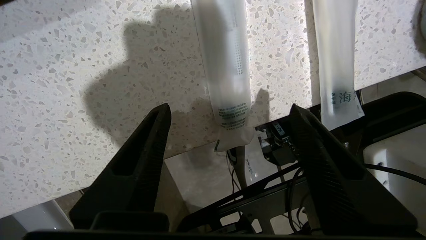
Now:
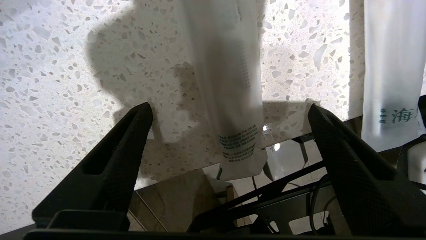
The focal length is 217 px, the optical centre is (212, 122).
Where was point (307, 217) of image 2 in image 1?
[286, 213]
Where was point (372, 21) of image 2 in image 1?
[320, 32]
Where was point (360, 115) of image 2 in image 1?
[320, 101]
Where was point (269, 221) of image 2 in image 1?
[252, 218]
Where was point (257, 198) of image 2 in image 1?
[241, 196]
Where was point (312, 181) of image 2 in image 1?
[289, 179]
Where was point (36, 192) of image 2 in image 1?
[50, 169]
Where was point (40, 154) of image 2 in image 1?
[63, 130]
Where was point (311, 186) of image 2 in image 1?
[288, 182]
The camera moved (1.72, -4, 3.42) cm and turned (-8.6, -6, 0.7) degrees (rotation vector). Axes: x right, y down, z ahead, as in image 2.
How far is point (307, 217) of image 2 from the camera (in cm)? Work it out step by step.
In image 1: (286, 213)
Lens distortion: small
With the camera's turn undone = (286, 213) rotated by (8.6, 6, -0.7) degrees = (309, 179)
Disparity in y = 179 - 217 = -38 px
Pixels from centre = 179 - 122 = 57 px
Depth = (focal length · move down - pixels from centre · move ahead) / disparity = (217 · (-4) - 57 · 3.42) / (-38) = (-868 - 194.94) / (-38) = -1062.94 / (-38) = 28.0 cm
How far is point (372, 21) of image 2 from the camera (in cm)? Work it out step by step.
In image 1: (320, 32)
Lens distortion: small
With the camera's turn undone = (320, 32) rotated by (8.6, 6, -0.7) degrees = (359, -18)
Disparity in y = -18 - 21 = -39 px
Pixels from centre = -18 - 122 = -140 px
Depth = (focal length · move down - pixels from centre · move ahead) / disparity = (217 · (-4) - (-140) · 3.42) / (-39) = (-868 - (-478.8)) / (-39) = -389.2 / (-39) = 10.0 cm
